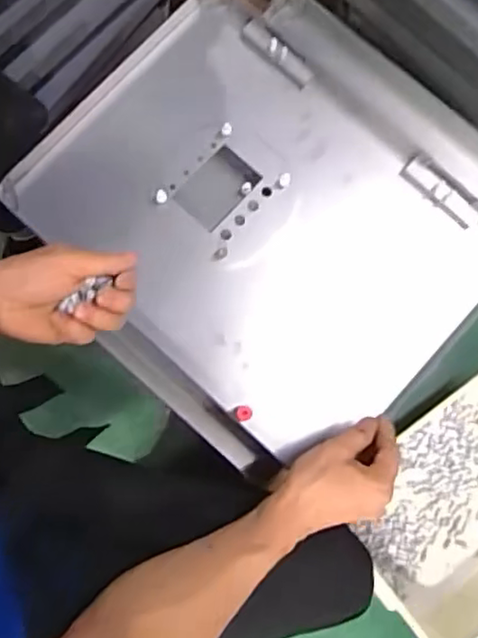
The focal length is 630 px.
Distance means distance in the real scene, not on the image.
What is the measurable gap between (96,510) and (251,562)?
0.14m

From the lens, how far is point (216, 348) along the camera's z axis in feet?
2.13

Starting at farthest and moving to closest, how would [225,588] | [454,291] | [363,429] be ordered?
[454,291] > [363,429] > [225,588]

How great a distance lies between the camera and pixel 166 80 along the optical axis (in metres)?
0.69

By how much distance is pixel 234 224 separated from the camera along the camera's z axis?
0.68 metres

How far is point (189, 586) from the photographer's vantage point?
47.6 centimetres

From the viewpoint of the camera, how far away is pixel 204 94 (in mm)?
696

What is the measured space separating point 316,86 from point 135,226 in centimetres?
25.5

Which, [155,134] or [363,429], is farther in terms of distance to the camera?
[155,134]

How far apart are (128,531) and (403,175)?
18.52 inches

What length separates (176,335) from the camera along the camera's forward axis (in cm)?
64.7

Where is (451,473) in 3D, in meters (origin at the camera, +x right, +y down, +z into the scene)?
(0.339, 0.249, 1.046)

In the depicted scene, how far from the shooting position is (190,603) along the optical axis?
0.47 meters

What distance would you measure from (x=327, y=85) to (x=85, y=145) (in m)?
0.28

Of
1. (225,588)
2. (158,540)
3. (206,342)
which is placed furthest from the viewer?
(206,342)

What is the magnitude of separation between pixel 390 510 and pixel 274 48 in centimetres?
71.7

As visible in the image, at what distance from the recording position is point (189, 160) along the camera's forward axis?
68.4cm

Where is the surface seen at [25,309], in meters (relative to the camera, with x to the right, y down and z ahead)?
(-0.169, -0.007, 0.481)

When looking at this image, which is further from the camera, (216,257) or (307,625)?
(216,257)

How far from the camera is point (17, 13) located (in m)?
0.71

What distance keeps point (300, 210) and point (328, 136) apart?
3.54 inches

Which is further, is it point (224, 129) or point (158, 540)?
point (224, 129)

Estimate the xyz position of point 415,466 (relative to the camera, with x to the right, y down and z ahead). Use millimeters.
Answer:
(282, 240, 1044)
